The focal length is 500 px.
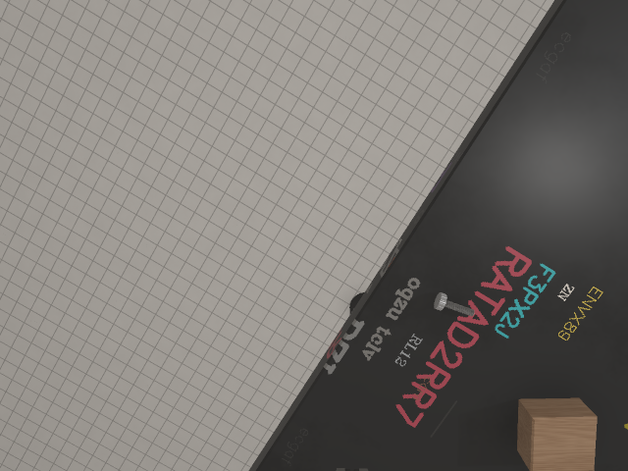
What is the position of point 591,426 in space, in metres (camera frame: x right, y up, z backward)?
(0.222, -0.153, -0.397)

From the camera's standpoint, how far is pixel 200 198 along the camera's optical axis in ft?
4.44

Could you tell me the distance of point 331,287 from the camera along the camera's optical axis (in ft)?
4.53

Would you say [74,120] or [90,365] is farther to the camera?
[90,365]

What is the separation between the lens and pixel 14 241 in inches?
54.92

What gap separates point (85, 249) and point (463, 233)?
1.25 metres

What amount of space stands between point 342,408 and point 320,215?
0.93 metres

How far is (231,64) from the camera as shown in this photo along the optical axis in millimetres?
1288

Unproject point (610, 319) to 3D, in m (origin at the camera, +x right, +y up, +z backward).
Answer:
(0.248, -0.070, -0.415)

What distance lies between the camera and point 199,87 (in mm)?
1302

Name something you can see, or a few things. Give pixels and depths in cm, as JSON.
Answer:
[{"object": "bolt", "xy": [444, 302], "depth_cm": 40.4}, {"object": "block", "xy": [556, 435], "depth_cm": 40.0}]

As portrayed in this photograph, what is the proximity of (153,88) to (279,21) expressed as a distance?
372 mm

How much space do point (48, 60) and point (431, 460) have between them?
1.35 metres

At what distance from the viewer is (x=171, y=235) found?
1374 millimetres

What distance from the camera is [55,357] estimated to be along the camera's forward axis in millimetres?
1451

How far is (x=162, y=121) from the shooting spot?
132.1 cm

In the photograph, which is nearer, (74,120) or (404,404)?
(404,404)
